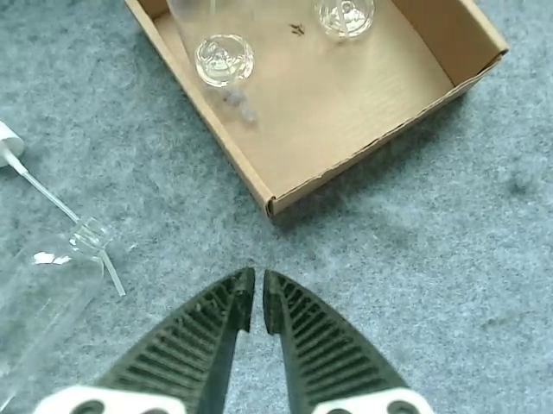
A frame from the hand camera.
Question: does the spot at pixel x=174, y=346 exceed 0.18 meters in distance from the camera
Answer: No

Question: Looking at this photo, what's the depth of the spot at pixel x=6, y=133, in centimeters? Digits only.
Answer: 21.6

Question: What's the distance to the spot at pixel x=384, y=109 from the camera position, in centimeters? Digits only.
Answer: 23.6

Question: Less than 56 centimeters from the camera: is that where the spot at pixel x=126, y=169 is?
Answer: Yes

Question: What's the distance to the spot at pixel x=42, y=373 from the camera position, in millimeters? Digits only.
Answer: 210

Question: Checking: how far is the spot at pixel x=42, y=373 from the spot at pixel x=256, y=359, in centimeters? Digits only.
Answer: 11.5

